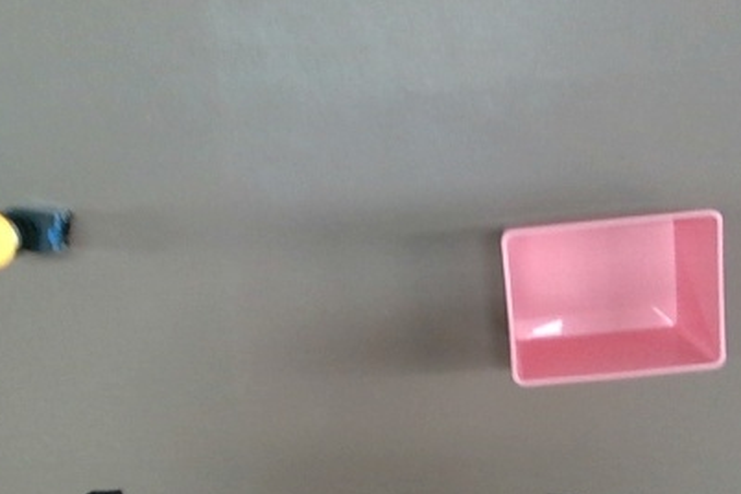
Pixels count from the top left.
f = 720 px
- Looking at the pink bin, how wide is it?
- around 151 mm
- What depth does the camera see the pink bin at?
- around 544 mm
